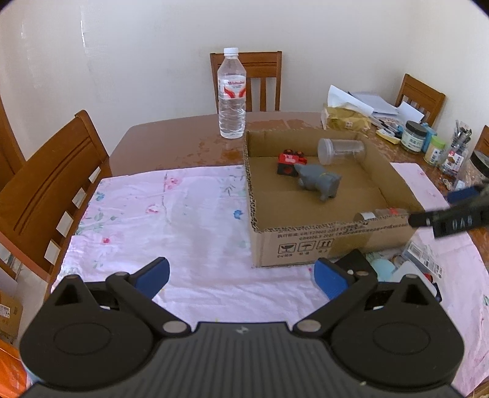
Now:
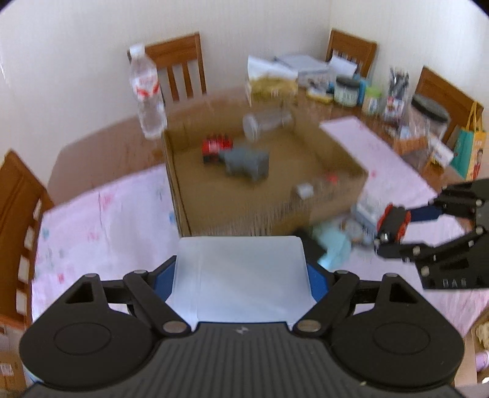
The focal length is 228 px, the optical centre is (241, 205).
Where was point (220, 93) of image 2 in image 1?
[294, 113]
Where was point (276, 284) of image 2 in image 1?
hidden
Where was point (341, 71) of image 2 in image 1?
[408, 118]
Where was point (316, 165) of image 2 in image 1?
[379, 198]
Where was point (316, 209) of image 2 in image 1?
[375, 236]
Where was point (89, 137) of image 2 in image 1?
[162, 122]
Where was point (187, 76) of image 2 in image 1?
[263, 91]
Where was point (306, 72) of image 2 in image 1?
[377, 112]
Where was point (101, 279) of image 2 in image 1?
[151, 252]
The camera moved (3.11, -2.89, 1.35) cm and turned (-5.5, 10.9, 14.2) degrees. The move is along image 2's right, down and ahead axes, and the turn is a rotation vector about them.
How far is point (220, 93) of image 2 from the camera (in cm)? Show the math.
Match in image 1: (294, 113)
Lens distortion: too large to triangulate
Estimated depth ≈ 62.6 cm
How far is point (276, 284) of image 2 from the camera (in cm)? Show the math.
Match in image 1: hidden, so can't triangulate
Estimated depth ≈ 12.4 cm
